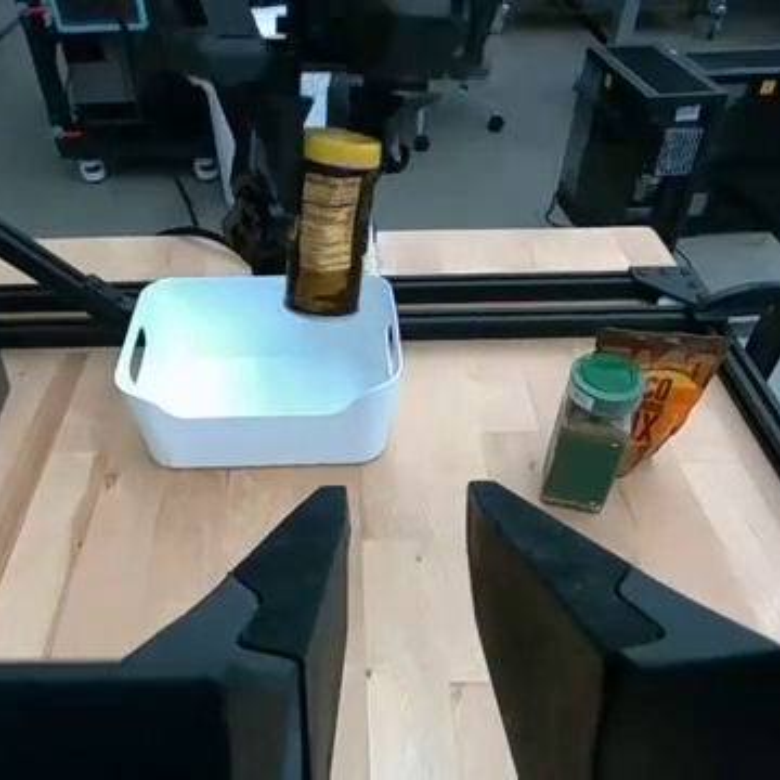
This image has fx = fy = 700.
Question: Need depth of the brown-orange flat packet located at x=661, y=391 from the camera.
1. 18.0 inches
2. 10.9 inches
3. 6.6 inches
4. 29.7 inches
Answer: 1

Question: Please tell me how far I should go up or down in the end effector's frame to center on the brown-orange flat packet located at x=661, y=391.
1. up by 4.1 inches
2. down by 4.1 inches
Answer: 2

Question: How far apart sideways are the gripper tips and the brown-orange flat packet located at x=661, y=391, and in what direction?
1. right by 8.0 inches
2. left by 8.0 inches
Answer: 1

